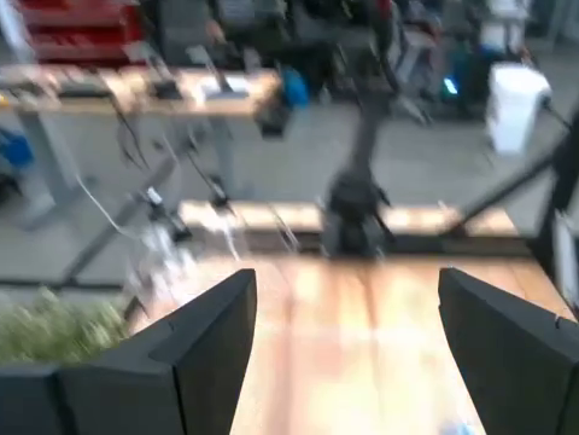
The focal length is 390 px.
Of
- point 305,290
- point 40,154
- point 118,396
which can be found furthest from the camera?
point 40,154

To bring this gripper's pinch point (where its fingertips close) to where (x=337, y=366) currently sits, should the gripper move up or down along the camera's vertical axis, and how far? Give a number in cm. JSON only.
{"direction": "down", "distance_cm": 19.3}

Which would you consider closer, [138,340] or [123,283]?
[138,340]

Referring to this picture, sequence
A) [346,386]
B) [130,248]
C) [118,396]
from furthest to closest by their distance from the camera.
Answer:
[130,248] → [346,386] → [118,396]

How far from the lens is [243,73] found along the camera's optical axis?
2.400 metres

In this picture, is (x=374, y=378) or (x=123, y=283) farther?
(x=123, y=283)

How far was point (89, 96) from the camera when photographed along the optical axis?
202.2 centimetres

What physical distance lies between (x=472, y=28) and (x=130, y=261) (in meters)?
3.492

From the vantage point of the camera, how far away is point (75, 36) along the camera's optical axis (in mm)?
4438

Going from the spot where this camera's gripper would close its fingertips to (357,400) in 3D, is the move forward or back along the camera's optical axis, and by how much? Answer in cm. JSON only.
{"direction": "forward", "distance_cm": 39.6}

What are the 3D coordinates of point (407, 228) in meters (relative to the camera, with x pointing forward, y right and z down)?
(0.819, 0.252, 0.024)

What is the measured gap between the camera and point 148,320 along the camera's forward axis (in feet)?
2.120

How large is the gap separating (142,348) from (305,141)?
362.0cm

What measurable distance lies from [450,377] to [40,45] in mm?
5447

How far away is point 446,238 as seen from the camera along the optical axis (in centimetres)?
71.9

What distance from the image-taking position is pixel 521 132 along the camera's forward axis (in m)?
3.150

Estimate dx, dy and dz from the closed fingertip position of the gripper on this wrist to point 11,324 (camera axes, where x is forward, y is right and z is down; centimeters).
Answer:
(26.2, -27.1, 7.8)

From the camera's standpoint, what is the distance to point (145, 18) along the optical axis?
432.6cm

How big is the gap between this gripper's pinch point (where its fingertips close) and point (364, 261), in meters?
0.658

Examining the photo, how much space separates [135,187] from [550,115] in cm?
400.9

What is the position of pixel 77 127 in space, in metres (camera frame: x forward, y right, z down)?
(3.918, -2.047, -0.872)

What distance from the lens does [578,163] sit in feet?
1.986

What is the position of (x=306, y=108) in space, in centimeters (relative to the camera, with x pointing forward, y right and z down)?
(441.8, 20.5, -123.2)

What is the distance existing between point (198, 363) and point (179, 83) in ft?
7.739

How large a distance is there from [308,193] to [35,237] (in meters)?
1.729

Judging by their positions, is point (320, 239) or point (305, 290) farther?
point (320, 239)

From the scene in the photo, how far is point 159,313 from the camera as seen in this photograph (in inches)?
24.14
